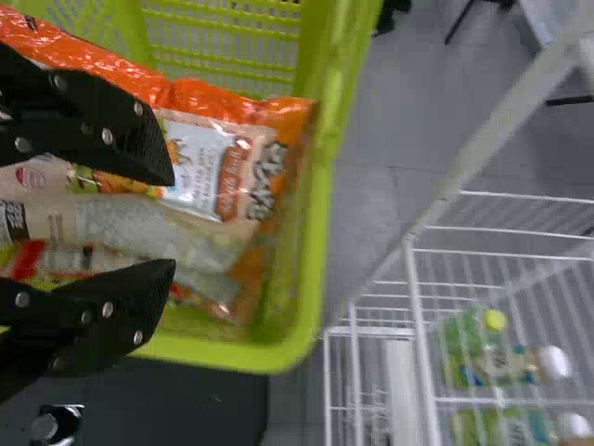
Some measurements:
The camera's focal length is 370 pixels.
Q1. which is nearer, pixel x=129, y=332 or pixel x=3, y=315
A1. pixel x=3, y=315

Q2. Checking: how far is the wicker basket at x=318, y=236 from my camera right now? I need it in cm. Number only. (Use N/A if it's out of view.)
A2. N/A

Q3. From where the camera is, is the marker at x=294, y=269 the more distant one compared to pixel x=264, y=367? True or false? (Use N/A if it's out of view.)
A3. N/A

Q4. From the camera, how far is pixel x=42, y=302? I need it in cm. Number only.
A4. 10.6

